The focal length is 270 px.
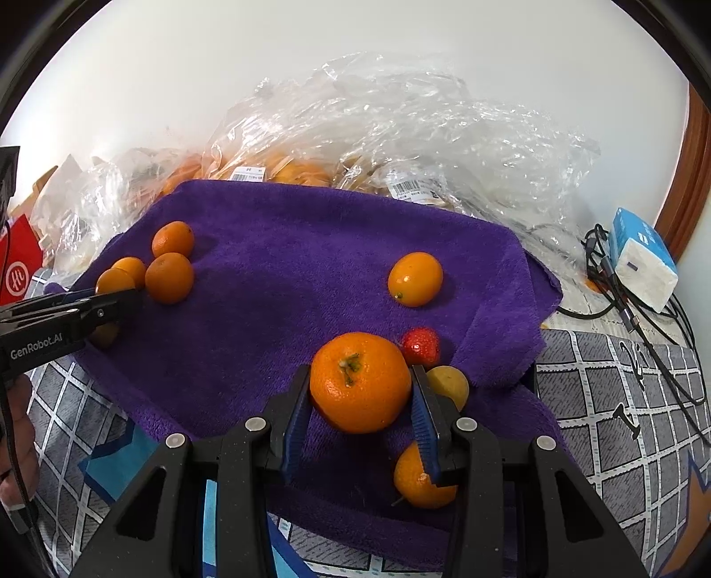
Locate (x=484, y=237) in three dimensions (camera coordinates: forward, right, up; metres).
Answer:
(0.184, 0.091, 0.048)

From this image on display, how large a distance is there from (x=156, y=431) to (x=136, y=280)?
0.14m

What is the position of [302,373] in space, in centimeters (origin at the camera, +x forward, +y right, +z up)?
(10.6, -2.4, -2.8)

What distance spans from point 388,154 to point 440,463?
25.5 cm

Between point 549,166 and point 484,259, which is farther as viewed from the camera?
point 549,166

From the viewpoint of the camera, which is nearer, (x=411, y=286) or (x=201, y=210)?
(x=411, y=286)

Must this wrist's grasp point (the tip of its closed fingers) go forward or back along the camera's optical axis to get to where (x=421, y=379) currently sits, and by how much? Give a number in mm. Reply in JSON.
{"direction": "back", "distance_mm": 27}

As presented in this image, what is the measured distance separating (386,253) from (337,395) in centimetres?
13.3

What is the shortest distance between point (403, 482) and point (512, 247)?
16.4 centimetres

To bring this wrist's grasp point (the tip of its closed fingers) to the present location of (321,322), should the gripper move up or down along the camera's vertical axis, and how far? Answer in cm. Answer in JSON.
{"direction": "up", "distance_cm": 2.5}

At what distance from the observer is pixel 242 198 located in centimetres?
22.9

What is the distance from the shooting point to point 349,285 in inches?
7.17

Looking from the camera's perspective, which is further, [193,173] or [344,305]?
[193,173]

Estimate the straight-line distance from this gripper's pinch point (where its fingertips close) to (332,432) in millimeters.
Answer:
30

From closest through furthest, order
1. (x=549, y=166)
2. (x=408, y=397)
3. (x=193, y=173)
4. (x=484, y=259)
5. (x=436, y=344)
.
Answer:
1. (x=408, y=397)
2. (x=436, y=344)
3. (x=484, y=259)
4. (x=549, y=166)
5. (x=193, y=173)

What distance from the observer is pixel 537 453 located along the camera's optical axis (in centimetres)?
5.8

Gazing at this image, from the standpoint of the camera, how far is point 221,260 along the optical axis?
0.654 feet

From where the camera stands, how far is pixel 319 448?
11.2 centimetres

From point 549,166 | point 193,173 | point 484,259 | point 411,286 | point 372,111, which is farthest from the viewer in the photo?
point 193,173

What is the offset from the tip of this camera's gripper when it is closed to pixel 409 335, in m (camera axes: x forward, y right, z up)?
(0.007, 0.023, 0.020)

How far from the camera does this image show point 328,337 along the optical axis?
154 mm

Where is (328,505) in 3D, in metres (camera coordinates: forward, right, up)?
(0.073, -0.011, -0.068)

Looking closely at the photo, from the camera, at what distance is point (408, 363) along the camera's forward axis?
132 mm

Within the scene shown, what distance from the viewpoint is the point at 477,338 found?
145 mm

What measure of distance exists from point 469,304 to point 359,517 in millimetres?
144

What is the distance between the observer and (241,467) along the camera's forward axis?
0.06 metres

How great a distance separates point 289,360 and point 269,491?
77 millimetres
